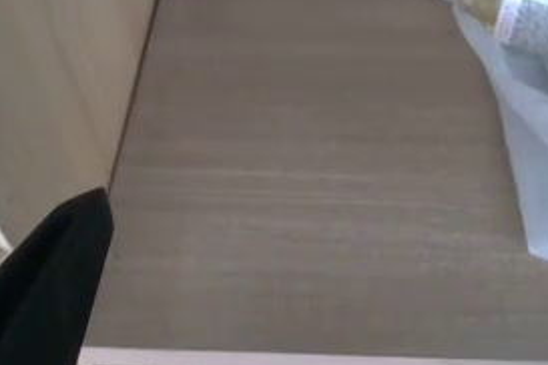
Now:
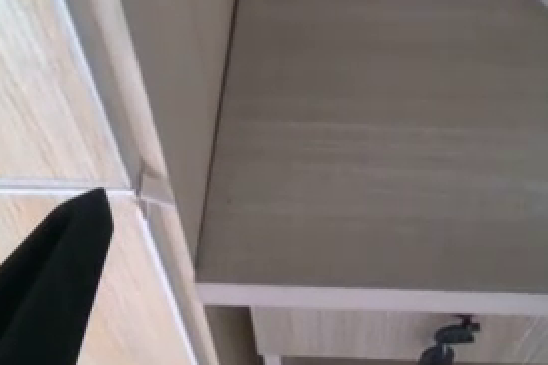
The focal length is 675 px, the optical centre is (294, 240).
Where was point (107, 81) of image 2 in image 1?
out of view
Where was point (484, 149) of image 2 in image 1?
[392, 196]
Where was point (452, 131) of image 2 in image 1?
[360, 176]
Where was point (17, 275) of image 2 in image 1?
on the gripper
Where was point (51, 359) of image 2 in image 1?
on the gripper
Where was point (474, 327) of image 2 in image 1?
out of view
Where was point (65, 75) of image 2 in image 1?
out of view
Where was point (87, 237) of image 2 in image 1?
on the gripper
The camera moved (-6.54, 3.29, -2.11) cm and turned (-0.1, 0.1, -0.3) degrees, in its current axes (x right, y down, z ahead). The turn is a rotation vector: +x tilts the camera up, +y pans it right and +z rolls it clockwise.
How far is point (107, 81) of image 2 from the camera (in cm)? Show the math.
Same point in image 1: out of view, so can't triangulate
Depth by eye ≈ 25.6 cm
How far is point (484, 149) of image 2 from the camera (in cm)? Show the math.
Same point in image 1: (392, 196)
Lens distortion: small
With the camera's turn undone = (392, 196) rotated by (0.1, -0.1, 0.3) degrees = (391, 195)
Disparity in x = 391 − 484 = -93 px
Pixels from centre = 391 − 294 = 97 px
Depth = (focal length × move right − pixels from centre × move ahead) / disparity = (675 × (-6.54) − 97 × (-2.11)) / (-93) = (-4414.5 − (-204.67)) / (-93) = -4209.83 / (-93) = 45.3 cm
